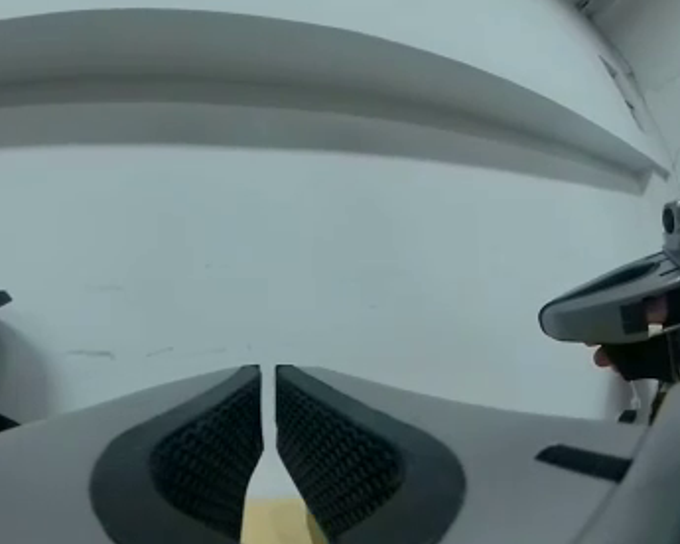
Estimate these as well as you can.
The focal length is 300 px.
Operator: What's the z-distance of pixel (367, 253) from the camera in m?
Robot: About 0.551 metres.
Operator: Estimate how far from the lens pixel (4, 186) is. Give it in m.
Robot: About 0.282 metres.
Operator: Pixel (172, 243) nearer to the lens than pixel (288, 207)?
Robot: Yes.
Operator: If I'm looking through this camera, how far away is pixel (168, 265) in m?
Robot: About 0.401 metres.
Operator: From the camera's viewpoint, is pixel (393, 357) closer in than pixel (215, 180)?
Robot: No.
Operator: If I drew a straight line from pixel (367, 253) to pixel (4, 186), how long would it be in m?
Robot: About 0.658 metres.
